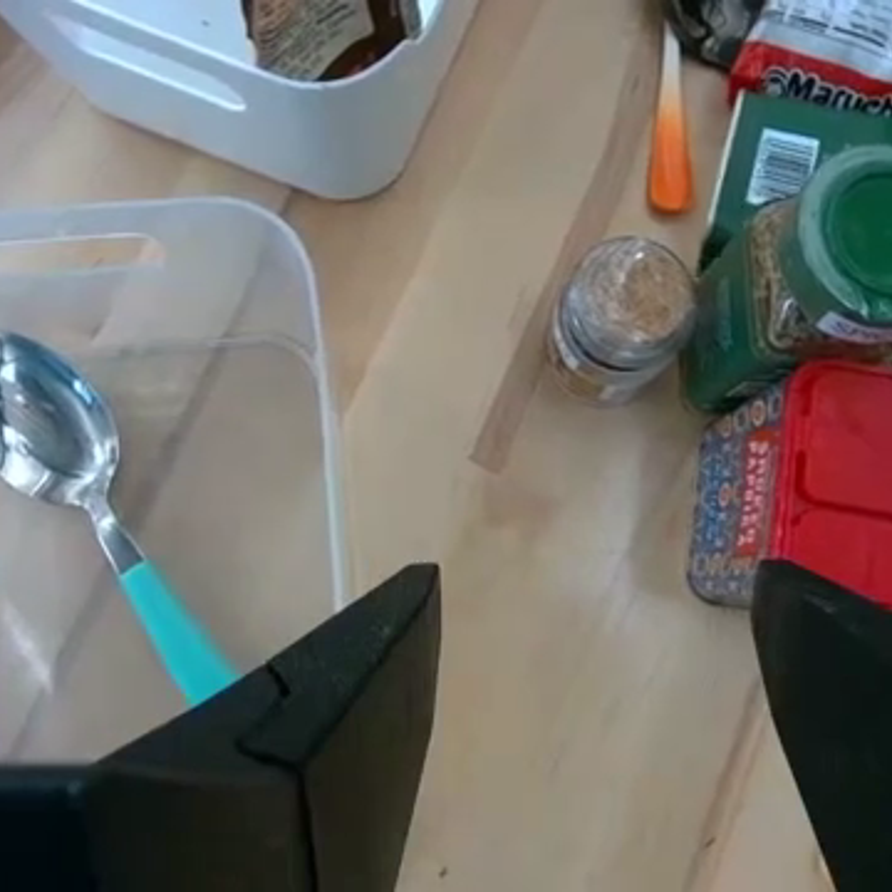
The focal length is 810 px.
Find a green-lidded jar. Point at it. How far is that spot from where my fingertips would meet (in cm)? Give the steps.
Where the fingertips would meet: pixel (604, 595), depth ≈ 11.0 cm
Green-lidded jar: pixel (846, 271), depth ≈ 18.0 cm
Forward = object depth - fingertip depth = 18.0 - 11.0 = 7.0 cm
Right of the fingertips ≈ 6.1 cm
Down from the fingertips ≈ -6.0 cm
Distance = √(forward² + right² + down²) = √(7.0² + 6.1² + (-6.0)²) = 11.1 cm
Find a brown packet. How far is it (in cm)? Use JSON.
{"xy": [320, 38], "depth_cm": 22.7}
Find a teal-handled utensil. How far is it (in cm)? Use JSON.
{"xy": [35, 412], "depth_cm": 23.8}
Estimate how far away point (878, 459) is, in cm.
20.1
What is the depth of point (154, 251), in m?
0.275
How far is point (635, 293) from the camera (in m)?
0.227
